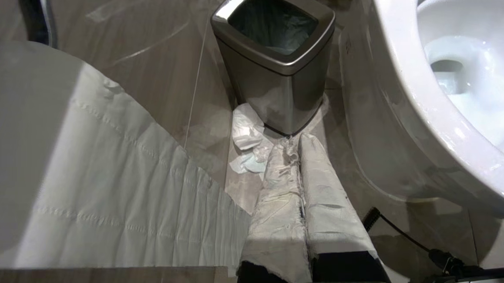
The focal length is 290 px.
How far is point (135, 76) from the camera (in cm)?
34.9
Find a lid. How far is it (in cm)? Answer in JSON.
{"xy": [277, 31], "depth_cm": 66.8}
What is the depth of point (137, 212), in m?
0.19
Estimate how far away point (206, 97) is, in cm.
61.7
